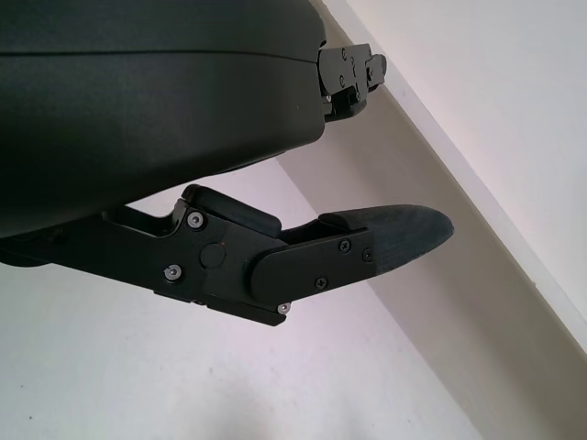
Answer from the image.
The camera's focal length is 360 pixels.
- Tell me by how much the spot at (400, 154) is farther from the camera than the spot at (243, 341). (Unit: centimeters)
- 14.7 cm.
- Tell me by how much the spot at (570, 286) is farther from the camera than the spot at (218, 378). (Unit: centimeters)
- 16.6 cm.
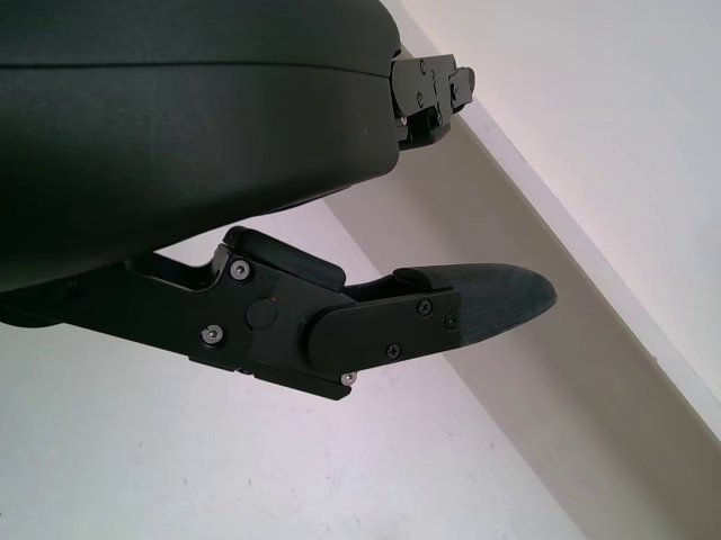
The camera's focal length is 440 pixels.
- Tell me by how much the spot at (523, 469) is farther from the camera than the spot at (432, 448). (Unit: centimeters)
- 7.3 cm.
- Tell me by how much the spot at (679, 167) is farther from the camera than the spot at (171, 361). (Unit: centimeters)
- 16.0 cm.
